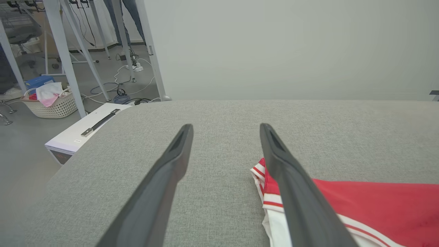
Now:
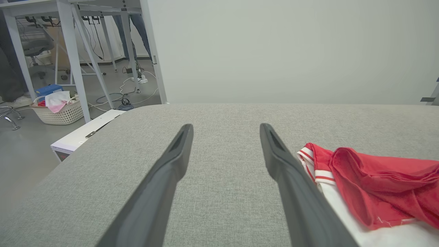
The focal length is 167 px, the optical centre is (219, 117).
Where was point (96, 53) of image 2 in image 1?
[87, 39]
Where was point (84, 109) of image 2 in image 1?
[78, 101]
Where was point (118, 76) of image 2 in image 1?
[112, 63]
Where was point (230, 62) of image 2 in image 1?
[233, 53]
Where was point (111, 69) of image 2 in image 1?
[104, 56]
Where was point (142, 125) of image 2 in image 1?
[141, 129]
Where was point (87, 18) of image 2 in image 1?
[76, 2]
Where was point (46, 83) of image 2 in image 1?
[37, 72]
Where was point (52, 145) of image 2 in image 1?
[46, 144]
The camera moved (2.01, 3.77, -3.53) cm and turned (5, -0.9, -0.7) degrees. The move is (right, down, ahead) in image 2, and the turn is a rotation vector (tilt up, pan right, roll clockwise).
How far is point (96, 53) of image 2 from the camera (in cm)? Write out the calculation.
Same point in image 1: (87, 39)
Lens distortion: small
Corrected for the turn = (87, 39) rotated by (-5, 0.9, 0.7) degrees = (97, 55)
Shift in y = 55 - 53 = 2 px, too small to triangulate
Estimated depth ≈ 242.6 cm
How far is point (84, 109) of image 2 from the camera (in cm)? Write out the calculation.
Same point in image 1: (78, 101)
Lens distortion: small
Corrected for the turn = (78, 101) rotated by (-5, 0.9, 0.7) degrees = (83, 114)
Shift in y = 114 - 109 = 5 px, too small to triangulate
Estimated depth ≈ 100.3 cm
